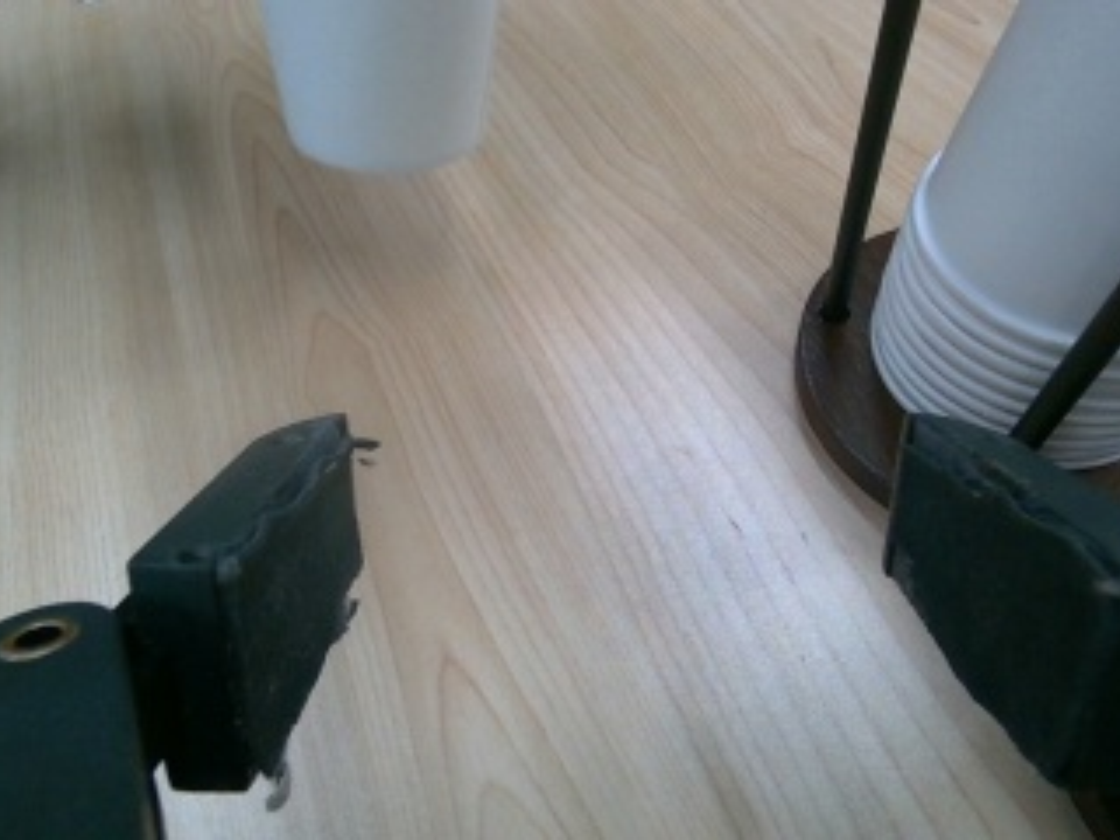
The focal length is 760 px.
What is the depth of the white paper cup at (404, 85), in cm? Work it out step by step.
Real span ~ 5.4 cm
Endpoints: (278, 85), (488, 85)
Span in the image = 488 - 278 = 210 px
Distance = focal length * real span / span in the image = 760 * 5.4 / 210 = 19.5 cm
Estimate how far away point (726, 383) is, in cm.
22.1
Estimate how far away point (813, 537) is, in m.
0.193
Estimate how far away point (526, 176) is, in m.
0.282
